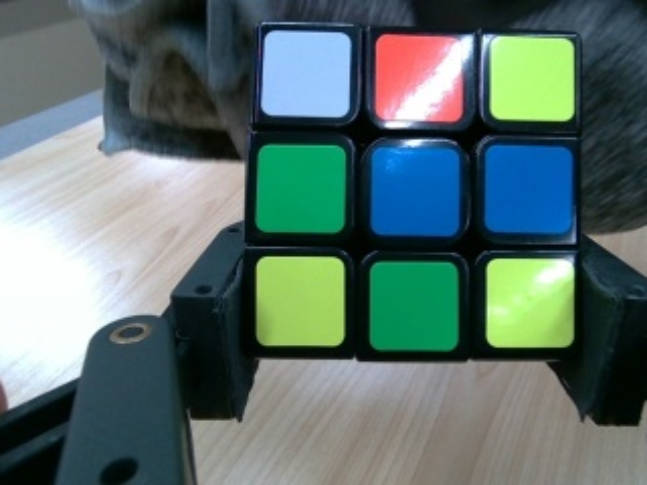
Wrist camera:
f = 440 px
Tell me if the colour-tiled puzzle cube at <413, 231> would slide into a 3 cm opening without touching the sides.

no

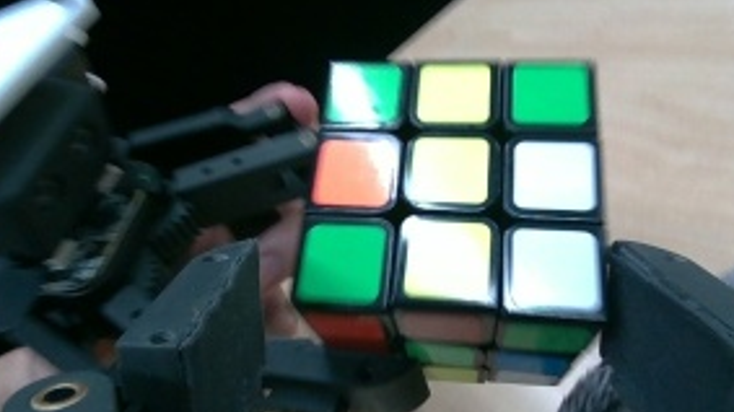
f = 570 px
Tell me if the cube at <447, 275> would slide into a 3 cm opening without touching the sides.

no

